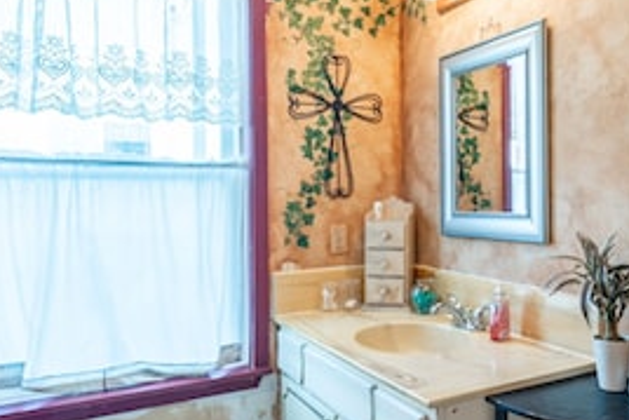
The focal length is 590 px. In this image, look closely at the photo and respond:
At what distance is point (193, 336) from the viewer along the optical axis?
7.44 feet

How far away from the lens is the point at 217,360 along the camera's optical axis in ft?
7.58

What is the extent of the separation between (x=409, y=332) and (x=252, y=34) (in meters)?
1.25

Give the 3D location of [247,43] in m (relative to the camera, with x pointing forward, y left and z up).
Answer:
(2.29, 0.22, 0.63)

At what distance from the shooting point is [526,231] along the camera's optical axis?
5.76ft

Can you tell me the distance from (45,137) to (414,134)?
129cm

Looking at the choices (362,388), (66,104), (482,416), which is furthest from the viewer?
(66,104)

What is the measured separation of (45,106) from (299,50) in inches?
34.5

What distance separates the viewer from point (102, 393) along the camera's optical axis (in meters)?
2.17

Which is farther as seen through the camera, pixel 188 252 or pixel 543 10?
pixel 188 252

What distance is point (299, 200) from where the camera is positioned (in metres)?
2.38

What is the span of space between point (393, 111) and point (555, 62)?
0.91 meters

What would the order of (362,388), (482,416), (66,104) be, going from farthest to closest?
(66,104) → (362,388) → (482,416)

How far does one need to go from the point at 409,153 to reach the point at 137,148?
1.03m

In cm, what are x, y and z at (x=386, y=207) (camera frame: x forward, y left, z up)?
(240, -31, 1)

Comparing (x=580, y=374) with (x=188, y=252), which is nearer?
(x=580, y=374)

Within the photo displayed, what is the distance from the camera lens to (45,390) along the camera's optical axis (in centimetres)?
215

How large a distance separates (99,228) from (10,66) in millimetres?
563

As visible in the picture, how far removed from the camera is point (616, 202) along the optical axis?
1.45 m

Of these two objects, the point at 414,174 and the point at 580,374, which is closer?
the point at 580,374

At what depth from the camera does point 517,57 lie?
179 centimetres

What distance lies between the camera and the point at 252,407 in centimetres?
231

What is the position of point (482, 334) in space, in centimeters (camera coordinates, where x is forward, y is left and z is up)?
(189, -57, -41)
